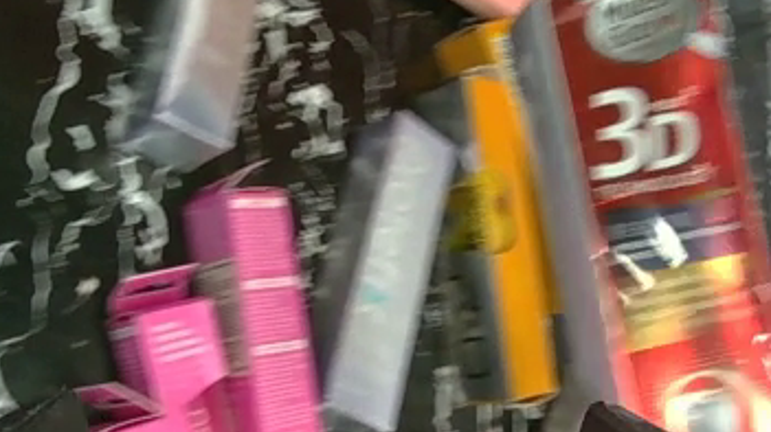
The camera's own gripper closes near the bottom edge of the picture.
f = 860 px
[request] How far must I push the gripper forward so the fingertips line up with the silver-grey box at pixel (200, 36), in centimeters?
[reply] 25.7 cm
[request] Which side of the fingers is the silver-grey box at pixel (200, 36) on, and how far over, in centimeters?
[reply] 6.5 cm to the left
